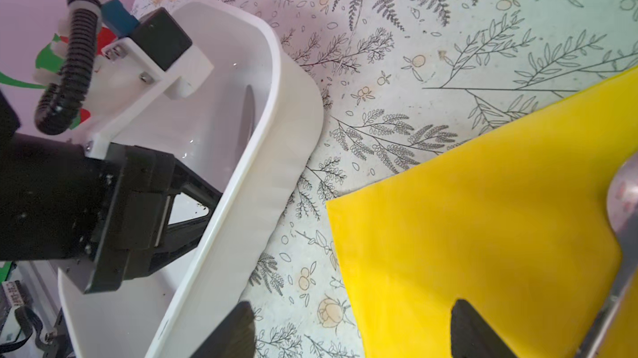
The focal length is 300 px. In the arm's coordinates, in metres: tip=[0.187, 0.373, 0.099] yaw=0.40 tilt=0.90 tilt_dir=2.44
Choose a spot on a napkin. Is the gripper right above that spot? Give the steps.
Napkin: at (484, 234)
Spot straight below the gripper: (424, 289)
Gap right in the image ≈ 0.034 m
Gap up in the image ≈ 0.026 m
Image right, in the arm's axes = (cos(yaw), sin(yaw)) = (cos(0.40), sin(0.40)) = (0.921, 0.389)
Image up, in the arm's axes = (-sin(yaw), cos(yaw)) = (-0.389, 0.921)
Move = gap right · image right + gap up · image up = 0.034 · (0.921, 0.389) + 0.026 · (-0.389, 0.921) = (0.021, 0.037) m
Target = tip + move = (0.187, 0.373) + (0.021, 0.037) = (0.208, 0.410) m
Length of the move = √(0.021² + 0.037²) = 0.043 m
Lined up (within 0.02 m)? 0.043 ≥ 0.02, so no
